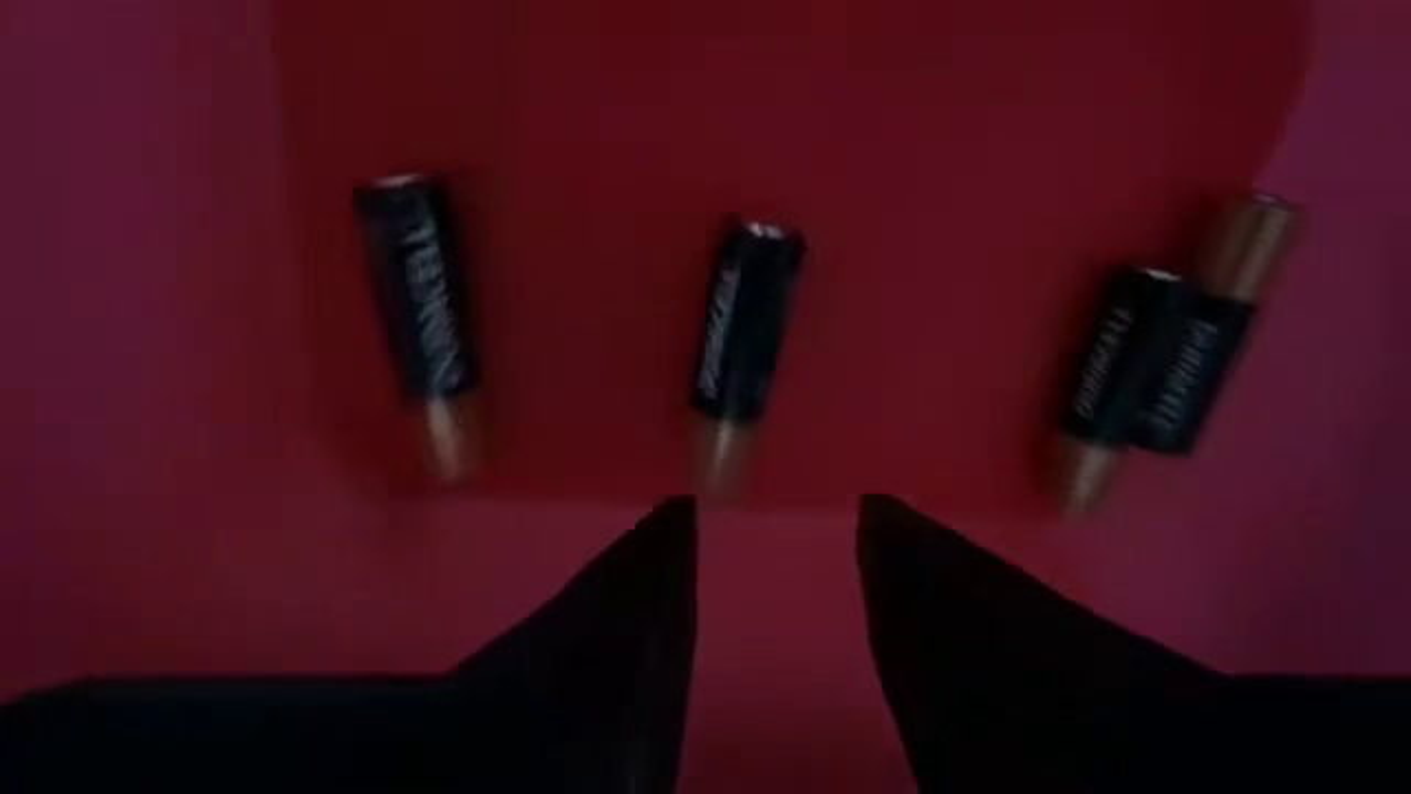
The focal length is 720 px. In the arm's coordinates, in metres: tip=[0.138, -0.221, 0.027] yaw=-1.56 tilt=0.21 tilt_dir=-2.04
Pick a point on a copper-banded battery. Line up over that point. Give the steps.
Copper-banded battery: at (404, 201)
Where the gripper would land: (733, 434)
Gap right in the picture ≈ -0.052 m
Gap up in the picture ≈ 0.047 m
Picture right, in the arm's axes = (cos(yaw), sin(yaw)) = (cos(-1.56), sin(-1.56)) = (0.011, -1.000)
Picture up, in the arm's axes = (-sin(yaw), cos(yaw)) = (1.000, 0.011)
Move = gap right · picture right + gap up · picture up = -0.052 · (0.011, -1.000) + 0.047 · (1.000, 0.011) = (0.046, 0.053) m
Goal = tip + move = (0.138, -0.221) + (0.046, 0.053) = (0.184, -0.168) m
Length of the move = √(0.046² + 0.053²) = 0.070 m
Lined up already (within 0.02 m)? 0.070 ≥ 0.02, so no
